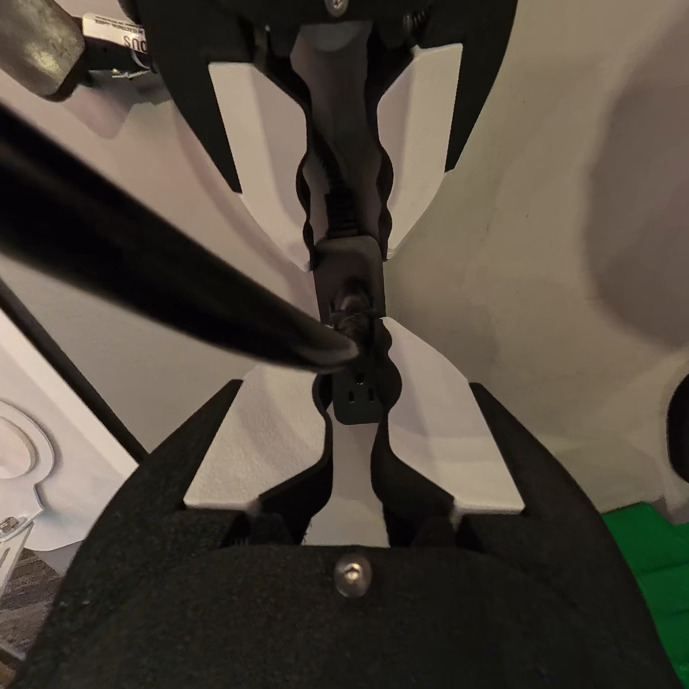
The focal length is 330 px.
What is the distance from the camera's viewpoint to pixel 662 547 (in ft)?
0.723

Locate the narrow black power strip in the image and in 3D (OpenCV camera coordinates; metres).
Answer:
(350,279), at (0.004, -0.034, 0.171)

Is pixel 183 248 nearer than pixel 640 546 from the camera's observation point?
Yes

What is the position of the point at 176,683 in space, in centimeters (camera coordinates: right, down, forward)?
(-2.0, 4.1, 4.0)

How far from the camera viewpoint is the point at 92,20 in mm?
135

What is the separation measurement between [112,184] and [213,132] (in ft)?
0.320

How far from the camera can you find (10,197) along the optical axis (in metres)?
0.025

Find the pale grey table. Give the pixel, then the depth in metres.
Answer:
(514, 219), 0.182 metres

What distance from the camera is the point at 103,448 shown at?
260 millimetres

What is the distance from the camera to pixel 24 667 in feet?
0.146

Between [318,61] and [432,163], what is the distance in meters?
0.092

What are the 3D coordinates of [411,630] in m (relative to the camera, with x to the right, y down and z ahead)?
(0.009, 0.039, 0.043)

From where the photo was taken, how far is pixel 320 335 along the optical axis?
56 mm

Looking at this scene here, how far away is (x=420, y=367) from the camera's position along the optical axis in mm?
100

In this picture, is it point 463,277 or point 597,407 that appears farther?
point 597,407

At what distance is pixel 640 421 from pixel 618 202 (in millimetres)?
158

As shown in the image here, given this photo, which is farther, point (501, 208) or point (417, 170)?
point (501, 208)

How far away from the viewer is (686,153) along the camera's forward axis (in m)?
0.164

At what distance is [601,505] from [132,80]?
1.395ft
